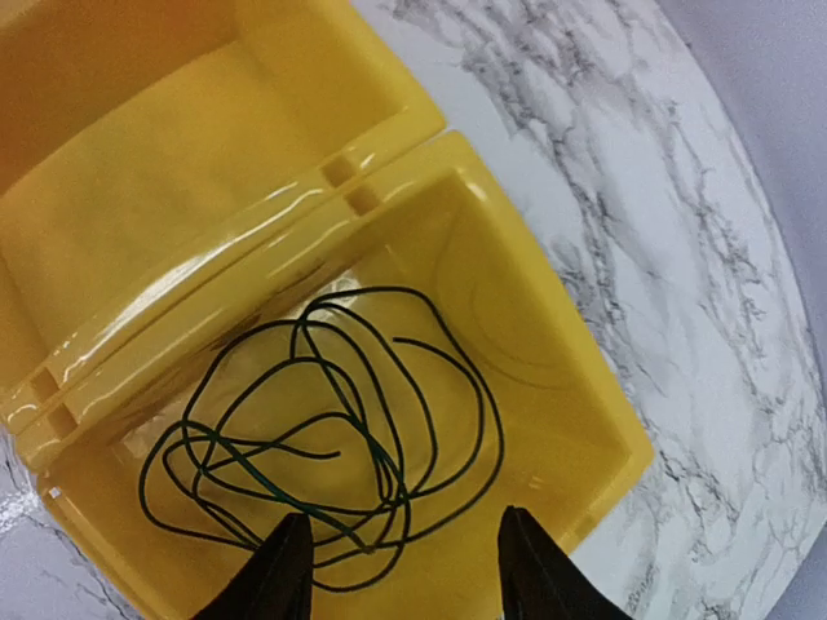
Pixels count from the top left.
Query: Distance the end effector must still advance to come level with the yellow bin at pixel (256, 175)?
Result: About 4.6 inches.
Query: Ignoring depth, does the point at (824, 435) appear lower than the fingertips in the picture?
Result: No.
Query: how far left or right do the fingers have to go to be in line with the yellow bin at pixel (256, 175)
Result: Left 2.4 inches.
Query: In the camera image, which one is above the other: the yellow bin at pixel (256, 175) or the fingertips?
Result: The yellow bin at pixel (256, 175).
